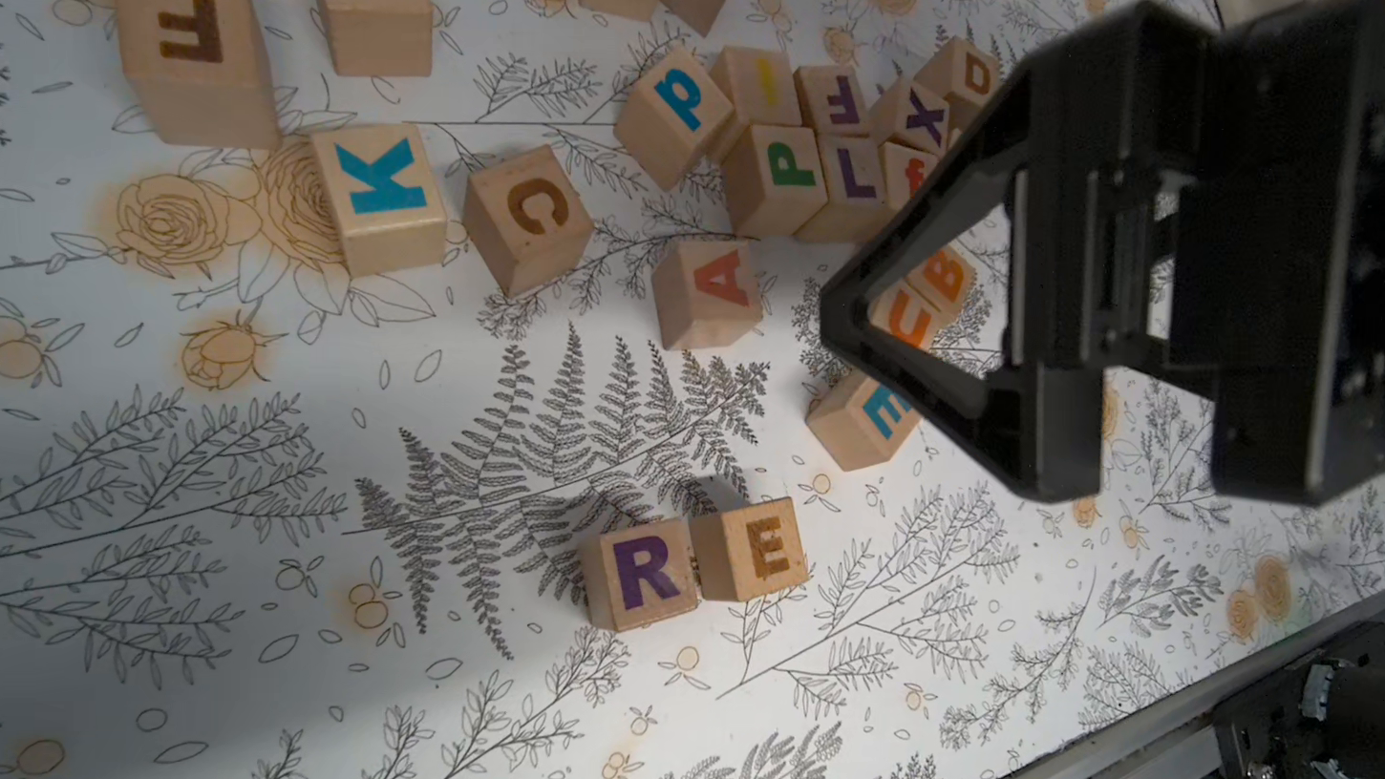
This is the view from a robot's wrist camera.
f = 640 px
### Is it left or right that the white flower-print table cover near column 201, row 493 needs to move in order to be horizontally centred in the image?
right

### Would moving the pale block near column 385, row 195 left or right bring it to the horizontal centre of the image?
right

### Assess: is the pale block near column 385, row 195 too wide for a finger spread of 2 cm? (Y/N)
Y

